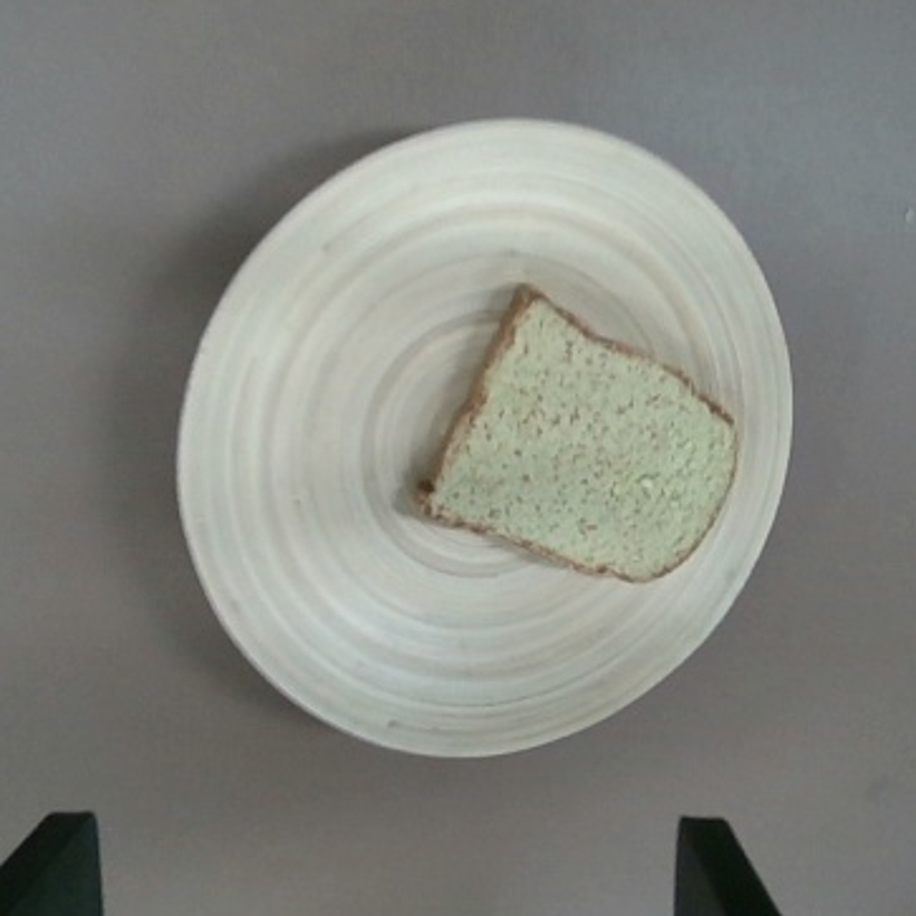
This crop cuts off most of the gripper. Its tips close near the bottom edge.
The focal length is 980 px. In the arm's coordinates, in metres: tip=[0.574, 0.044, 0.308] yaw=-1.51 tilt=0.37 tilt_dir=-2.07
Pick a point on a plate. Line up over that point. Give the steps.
Plate: at (432, 639)
Going straight down, the gripper lands at: (218, 482)
Gap right in the picture: about 0.099 m
Gap up in the picture: about -0.096 m
Picture right, in the arm's axes = (cos(yaw), sin(yaw)) = (cos(-1.51), sin(-1.51)) = (0.061, -0.998)
Picture up, in the arm's axes = (-sin(yaw), cos(yaw)) = (0.998, 0.061)
Move = gap right * picture right + gap up * picture up = 0.099 * (0.061, -0.998) + (-0.096) * (0.998, 0.061) = (-0.090, -0.105) m
New position = tip + move = (0.574, 0.044) + (-0.090, -0.105) = (0.484, -0.061) m
Length of the move = sqrt((-0.090)^2 + (-0.105)^2) = 0.138 m
Already lined up (within 0.02 m)? 0.138 >= 0.02, so no
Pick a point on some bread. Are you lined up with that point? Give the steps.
Bread: at (584, 455)
Going straight down, the gripper lands at: (218, 482)
Gap right in the picture: about 0.173 m
Gap up in the picture: about -0.005 m (measured in the arm's xy plane; from this camera angle, the point appears above the landing spot)
Picture right, in the arm's axes = (cos(yaw), sin(yaw)) = (cos(-1.51), sin(-1.51)) = (0.061, -0.998)
Picture up, in the arm's axes = (-sin(yaw), cos(yaw)) = (0.998, 0.061)
Move = gap right * picture right + gap up * picture up = 0.173 * (0.061, -0.998) + (-0.005) * (0.998, 0.061) = (0.006, -0.173) m
New position = tip + move = (0.574, 0.044) + (0.006, -0.173) = (0.580, -0.129) m
Length of the move = sqrt(0.006^2 + (-0.173)^2) = 0.173 m
Lined up (within 0.02 m)? 0.173 >= 0.02, so no
